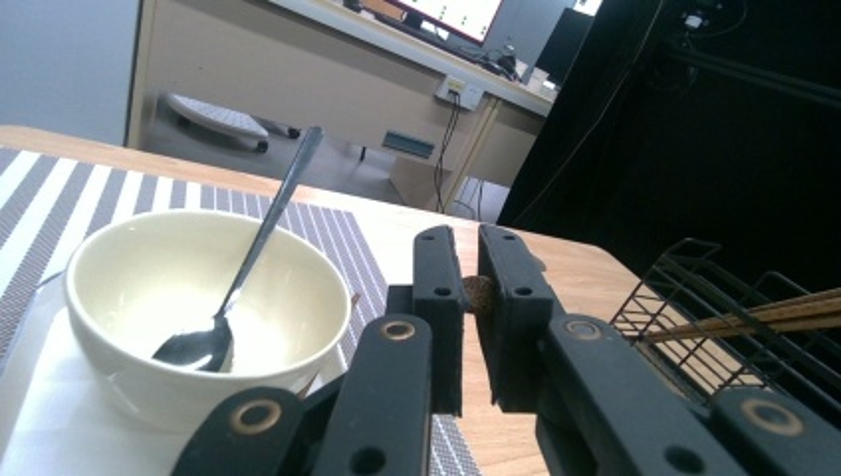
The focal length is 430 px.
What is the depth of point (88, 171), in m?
0.345
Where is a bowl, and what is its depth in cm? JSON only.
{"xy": [153, 266], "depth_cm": 22.7}
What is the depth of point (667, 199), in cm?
145.8
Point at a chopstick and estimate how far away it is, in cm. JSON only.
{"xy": [808, 312], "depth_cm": 26.0}
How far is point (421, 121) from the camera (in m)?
1.655
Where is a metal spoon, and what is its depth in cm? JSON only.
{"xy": [197, 352], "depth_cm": 19.8}
